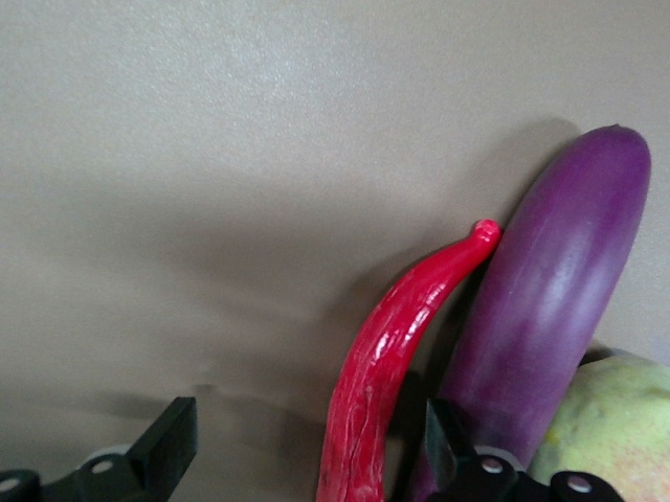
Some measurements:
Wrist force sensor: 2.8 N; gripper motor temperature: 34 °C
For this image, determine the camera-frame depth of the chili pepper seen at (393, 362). 14.4 cm
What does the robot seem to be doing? It seems to be reaching toward some vegetables, perhaps to pick one up.
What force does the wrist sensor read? The wrist force sensor reads 2.8 N.
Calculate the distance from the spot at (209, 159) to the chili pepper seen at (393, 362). 9.6 cm
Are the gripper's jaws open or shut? Open
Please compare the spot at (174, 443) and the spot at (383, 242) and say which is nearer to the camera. the spot at (174, 443)
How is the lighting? The lighting is rather dim and uneven, with soft shadows across the surface.
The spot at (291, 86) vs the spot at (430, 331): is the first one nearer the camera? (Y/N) Y
